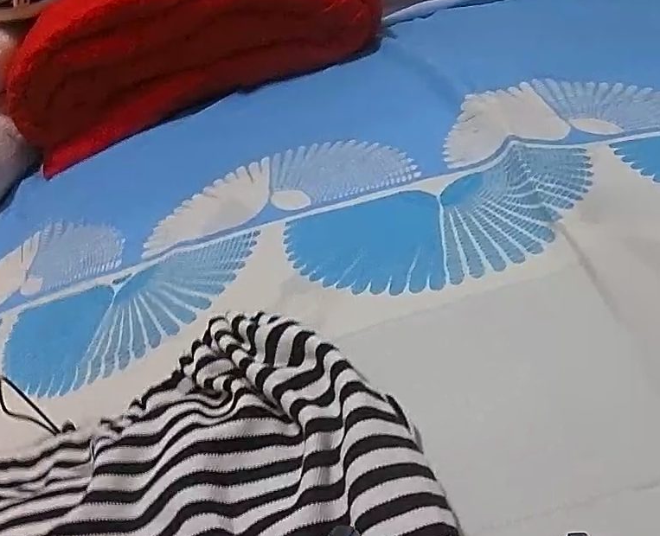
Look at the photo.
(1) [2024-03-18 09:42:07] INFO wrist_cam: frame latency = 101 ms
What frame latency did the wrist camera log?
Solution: The wrist camera logged a frame latency of 101 ms.
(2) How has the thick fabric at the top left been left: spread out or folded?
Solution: Folded up
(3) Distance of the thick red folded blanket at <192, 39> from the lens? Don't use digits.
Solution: Thirty-five inches
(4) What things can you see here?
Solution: I can see a black and white striped cloth, a thick red folded fabric, a blue and cream sheet with fan-shaped patterns, and a thin dark cord at the left.
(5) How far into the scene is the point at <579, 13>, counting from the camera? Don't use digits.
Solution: Thirty-four inches
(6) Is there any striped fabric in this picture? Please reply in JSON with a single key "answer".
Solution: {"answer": "yes"}
